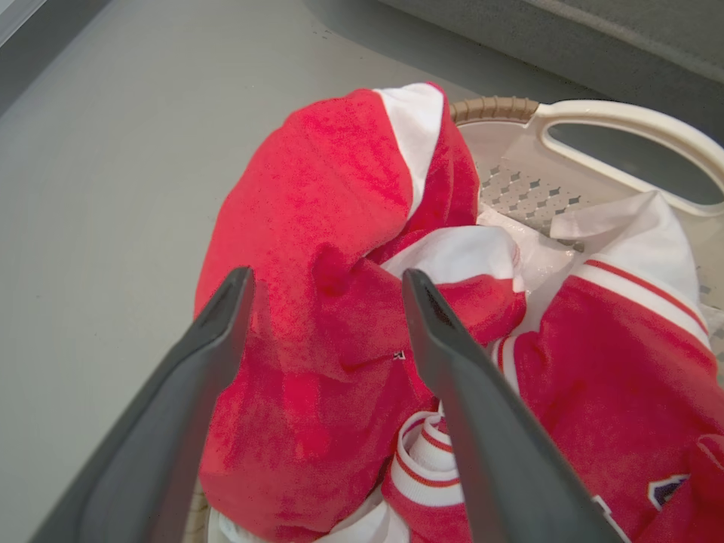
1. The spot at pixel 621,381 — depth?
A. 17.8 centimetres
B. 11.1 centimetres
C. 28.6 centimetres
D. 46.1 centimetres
A. 17.8 centimetres
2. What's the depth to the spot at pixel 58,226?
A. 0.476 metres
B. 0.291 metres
B. 0.291 metres
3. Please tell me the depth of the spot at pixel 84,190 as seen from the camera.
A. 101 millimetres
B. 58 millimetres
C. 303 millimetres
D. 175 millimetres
C. 303 millimetres
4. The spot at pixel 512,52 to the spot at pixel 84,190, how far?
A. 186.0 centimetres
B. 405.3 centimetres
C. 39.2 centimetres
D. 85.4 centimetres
C. 39.2 centimetres
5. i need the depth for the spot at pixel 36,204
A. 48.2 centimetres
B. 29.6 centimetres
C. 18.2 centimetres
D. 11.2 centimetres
B. 29.6 centimetres
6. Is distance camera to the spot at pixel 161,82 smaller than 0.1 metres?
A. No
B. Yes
A. No
